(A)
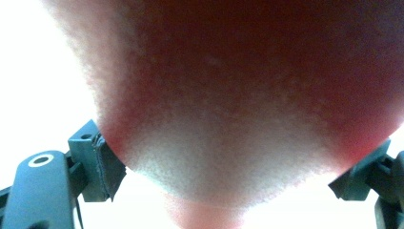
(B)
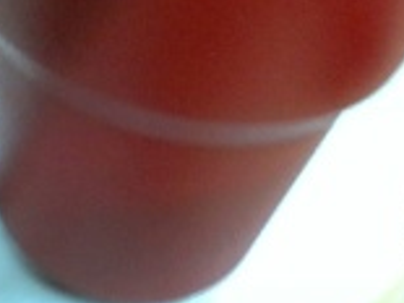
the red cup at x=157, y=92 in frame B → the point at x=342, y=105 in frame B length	3 cm.
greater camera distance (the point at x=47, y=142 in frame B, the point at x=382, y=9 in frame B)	The point at x=47, y=142 in frame B.
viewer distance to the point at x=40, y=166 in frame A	6 cm.
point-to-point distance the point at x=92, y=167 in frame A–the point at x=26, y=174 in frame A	2 cm.
